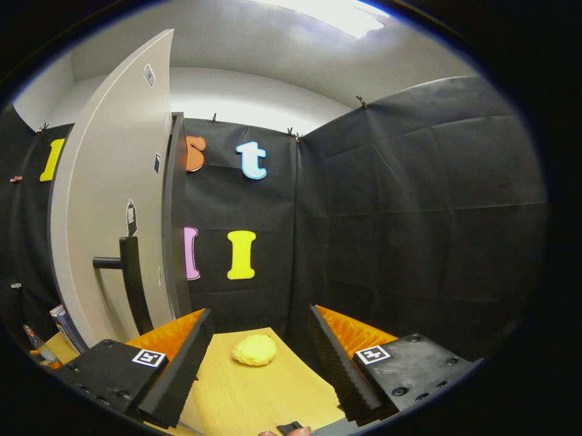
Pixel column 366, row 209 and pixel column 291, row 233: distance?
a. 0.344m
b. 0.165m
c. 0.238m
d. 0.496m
d. 0.496m
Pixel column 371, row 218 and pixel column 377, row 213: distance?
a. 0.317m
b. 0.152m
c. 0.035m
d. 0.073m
c. 0.035m
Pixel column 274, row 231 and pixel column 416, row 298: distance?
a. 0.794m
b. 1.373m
a. 0.794m
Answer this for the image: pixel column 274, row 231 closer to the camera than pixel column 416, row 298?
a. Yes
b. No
b. No
